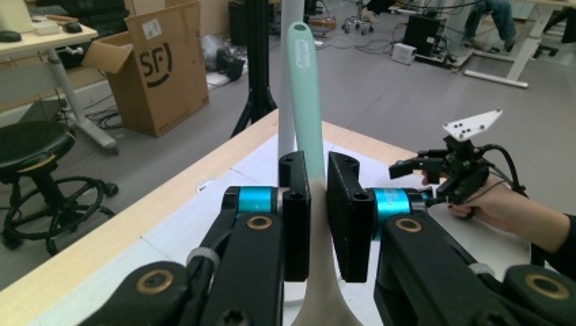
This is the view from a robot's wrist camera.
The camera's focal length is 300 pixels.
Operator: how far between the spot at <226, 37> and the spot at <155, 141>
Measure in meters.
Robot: Roughly 1.91 m.
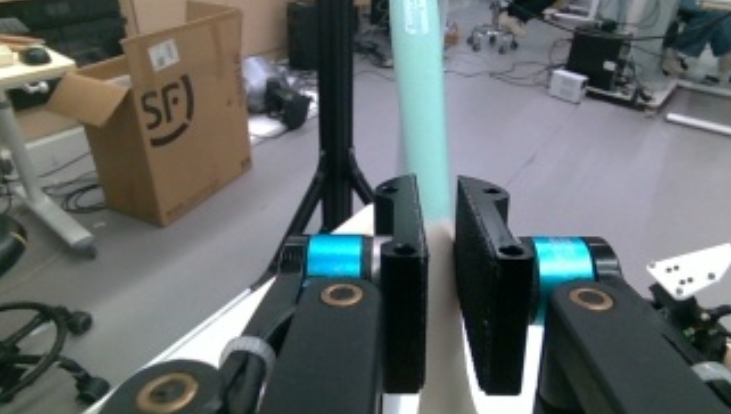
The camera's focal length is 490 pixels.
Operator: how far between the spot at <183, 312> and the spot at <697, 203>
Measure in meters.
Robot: Roughly 2.06 m.
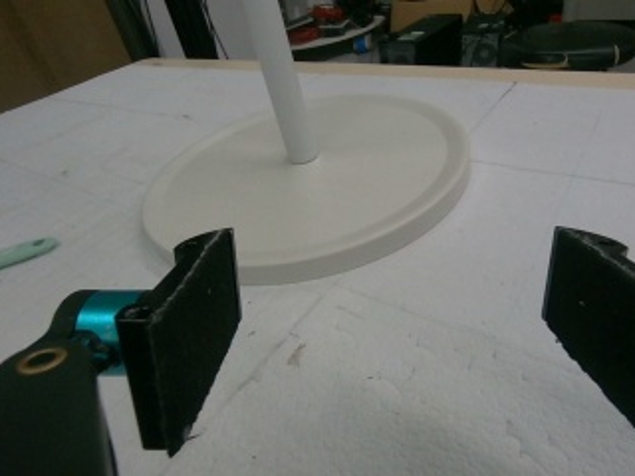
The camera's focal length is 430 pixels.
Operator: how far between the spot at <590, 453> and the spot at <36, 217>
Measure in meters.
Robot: Roughly 0.34 m.
